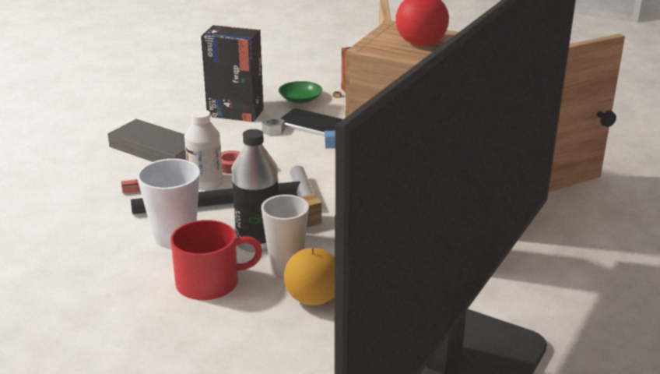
Query: How far is it from the bottle at <205, 149> over to the phone at <310, 121> in centimetres? A rough figure will do. Don't use digits.
Result: Thirty-one centimetres
Query: How far is the point at <186, 171> from where the picture was taken in centimetres? A rough figure will do. Don't use digits.
Result: One hundred thirty-five centimetres
Query: Is the point at <273, 266> further back in the scene than the bowl at <300, 91>?
Result: Nope
Query: Depth check: is the bottle at <205, 149> in front of the phone at <310, 121> from the camera's point of view?
Result: Yep
Query: If I'm looking through this camera, how far away is the box at <233, 72> in centimetres? A rough figure will do. Don't use digits.
Result: One hundred sixty-eight centimetres
Query: What's the camera's distance to the point at <563, 185> in centimetres? A rough figure will do. Don't use digits.
Result: One hundred fifty centimetres
